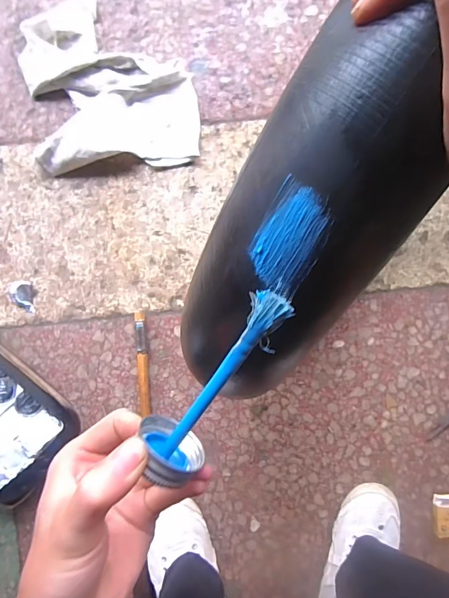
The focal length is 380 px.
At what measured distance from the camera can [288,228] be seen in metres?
0.166

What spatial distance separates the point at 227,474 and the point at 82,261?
397mm

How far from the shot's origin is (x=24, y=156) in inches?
24.29

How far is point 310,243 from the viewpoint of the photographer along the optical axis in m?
0.165

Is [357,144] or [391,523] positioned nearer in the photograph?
[357,144]

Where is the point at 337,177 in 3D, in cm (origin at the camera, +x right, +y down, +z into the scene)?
(4.4, -4.7, 15.2)

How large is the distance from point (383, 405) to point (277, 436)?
0.169m

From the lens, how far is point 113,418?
0.227 m

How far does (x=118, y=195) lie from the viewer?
60.7cm

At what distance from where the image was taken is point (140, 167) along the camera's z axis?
60.7 centimetres

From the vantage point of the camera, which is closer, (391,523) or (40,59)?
(391,523)

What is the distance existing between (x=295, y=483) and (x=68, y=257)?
49.2 centimetres

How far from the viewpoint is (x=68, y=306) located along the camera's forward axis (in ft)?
1.938

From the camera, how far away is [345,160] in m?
0.150

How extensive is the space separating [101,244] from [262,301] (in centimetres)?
48.1

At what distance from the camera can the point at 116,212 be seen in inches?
23.80

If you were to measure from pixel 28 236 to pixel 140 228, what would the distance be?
0.174 m

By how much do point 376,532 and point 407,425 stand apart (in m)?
0.160

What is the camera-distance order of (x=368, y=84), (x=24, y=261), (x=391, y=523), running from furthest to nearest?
(x=24, y=261) → (x=391, y=523) → (x=368, y=84)

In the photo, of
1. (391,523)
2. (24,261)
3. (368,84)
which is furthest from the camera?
(24,261)

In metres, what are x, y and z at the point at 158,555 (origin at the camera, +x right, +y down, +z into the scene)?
(-0.093, 0.365, 0.513)

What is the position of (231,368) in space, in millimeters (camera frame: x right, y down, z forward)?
(3, 33, 178)
